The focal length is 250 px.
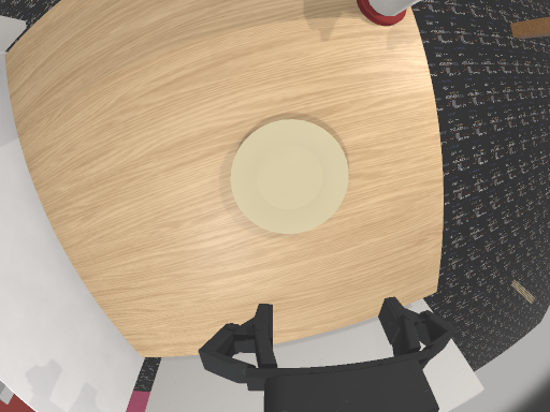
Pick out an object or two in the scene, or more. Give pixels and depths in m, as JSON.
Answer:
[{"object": "plate", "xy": [289, 176], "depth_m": 0.413}]

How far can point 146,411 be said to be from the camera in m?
0.498

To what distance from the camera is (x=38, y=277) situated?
35.0 cm

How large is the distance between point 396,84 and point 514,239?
8.638 ft

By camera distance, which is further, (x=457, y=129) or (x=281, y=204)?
(x=457, y=129)

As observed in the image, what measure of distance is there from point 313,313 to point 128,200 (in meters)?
0.462

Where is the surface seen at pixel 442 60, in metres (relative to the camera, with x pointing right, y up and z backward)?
(1.056, 0.920, -1.145)

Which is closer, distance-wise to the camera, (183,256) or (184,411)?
(183,256)

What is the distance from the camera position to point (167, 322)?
0.532 meters

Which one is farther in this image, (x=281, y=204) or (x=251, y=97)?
(x=281, y=204)

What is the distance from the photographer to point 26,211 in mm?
357

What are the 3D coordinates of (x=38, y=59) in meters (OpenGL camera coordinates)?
(-0.504, 0.312, -0.292)

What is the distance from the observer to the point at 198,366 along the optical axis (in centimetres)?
65.6

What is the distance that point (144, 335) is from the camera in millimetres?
553

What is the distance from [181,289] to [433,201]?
56.6cm

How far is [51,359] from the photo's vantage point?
29.7 cm

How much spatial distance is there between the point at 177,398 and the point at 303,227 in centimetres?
63.6

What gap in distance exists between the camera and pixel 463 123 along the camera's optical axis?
4.246 ft
